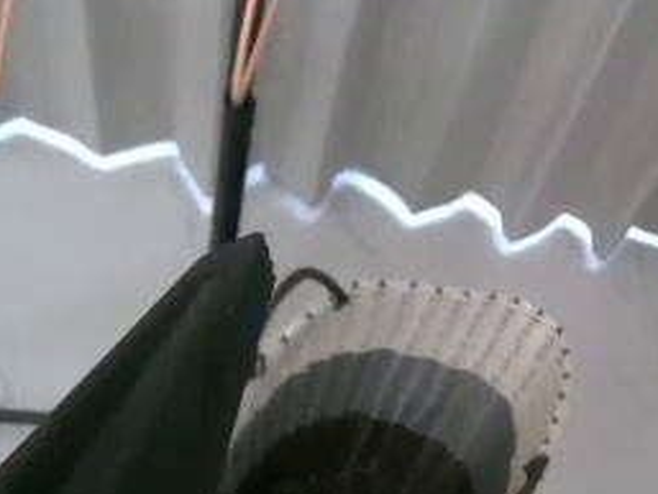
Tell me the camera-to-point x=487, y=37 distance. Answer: 50.4 inches
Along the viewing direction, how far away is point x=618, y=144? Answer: 56.7 inches
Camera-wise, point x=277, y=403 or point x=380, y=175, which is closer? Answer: Point x=277, y=403
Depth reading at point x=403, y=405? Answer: 45.1 inches
